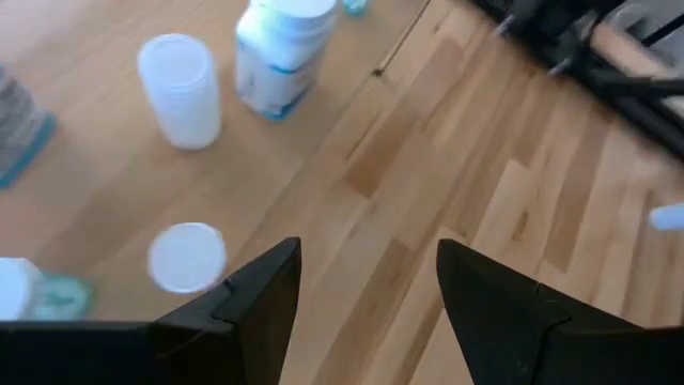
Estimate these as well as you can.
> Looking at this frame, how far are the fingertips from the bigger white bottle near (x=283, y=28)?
11.1 cm.
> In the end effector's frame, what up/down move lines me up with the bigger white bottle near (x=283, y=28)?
Up 7.3 cm.
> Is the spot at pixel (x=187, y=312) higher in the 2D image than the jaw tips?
No.
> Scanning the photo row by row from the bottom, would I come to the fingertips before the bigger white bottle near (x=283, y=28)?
Yes.
